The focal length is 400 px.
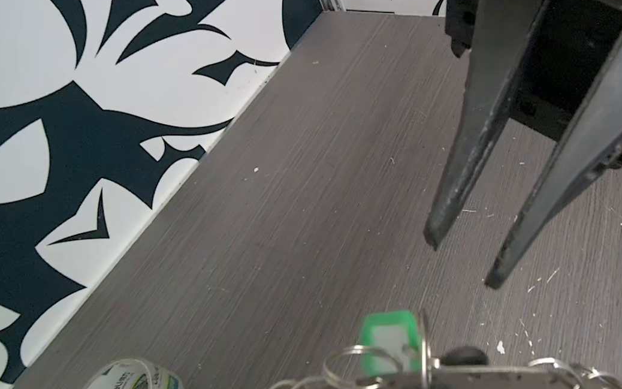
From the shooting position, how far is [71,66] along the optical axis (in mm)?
594

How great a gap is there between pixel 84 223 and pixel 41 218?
0.046 m

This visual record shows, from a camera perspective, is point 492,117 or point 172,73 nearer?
point 492,117

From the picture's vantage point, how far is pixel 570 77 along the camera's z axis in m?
0.128

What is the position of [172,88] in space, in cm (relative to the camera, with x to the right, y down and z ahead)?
(-19.8, -15.4, 69.3)

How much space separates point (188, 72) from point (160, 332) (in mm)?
370

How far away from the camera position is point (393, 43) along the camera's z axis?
710mm

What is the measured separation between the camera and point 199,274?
1.871ft

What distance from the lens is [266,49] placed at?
2.655 feet

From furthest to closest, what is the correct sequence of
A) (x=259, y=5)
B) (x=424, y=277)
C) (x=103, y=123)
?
(x=259, y=5) → (x=103, y=123) → (x=424, y=277)

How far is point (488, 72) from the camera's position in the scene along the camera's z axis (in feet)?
0.348

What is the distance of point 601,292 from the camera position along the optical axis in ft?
1.108

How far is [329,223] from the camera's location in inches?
20.88

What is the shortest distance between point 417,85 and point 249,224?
12.54 inches

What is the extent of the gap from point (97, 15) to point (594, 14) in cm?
63.1

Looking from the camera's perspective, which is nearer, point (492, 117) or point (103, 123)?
point (492, 117)

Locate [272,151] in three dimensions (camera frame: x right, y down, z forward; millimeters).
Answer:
(-50, -63, 659)

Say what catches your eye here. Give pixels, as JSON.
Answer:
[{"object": "keyring", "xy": [507, 388]}]
